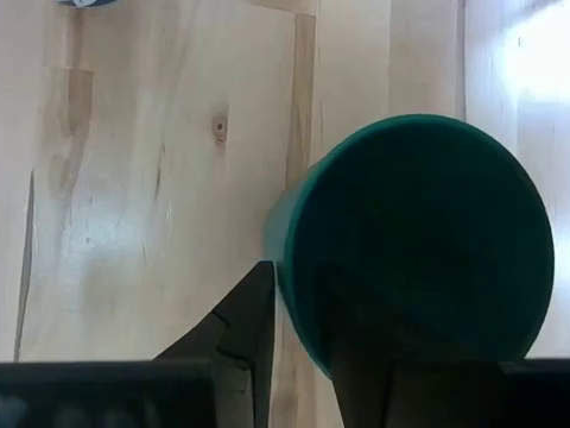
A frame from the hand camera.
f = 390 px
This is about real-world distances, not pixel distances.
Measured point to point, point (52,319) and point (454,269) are 17.0 centimeters apart.
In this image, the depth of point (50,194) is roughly 17.3 centimeters.
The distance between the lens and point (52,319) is 17.1 centimeters.
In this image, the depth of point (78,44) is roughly 17.9 centimeters.
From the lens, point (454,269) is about 13.5 centimeters away.
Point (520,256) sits 11.7 centimeters from the camera.
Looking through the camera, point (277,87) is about 20.4 centimeters away.
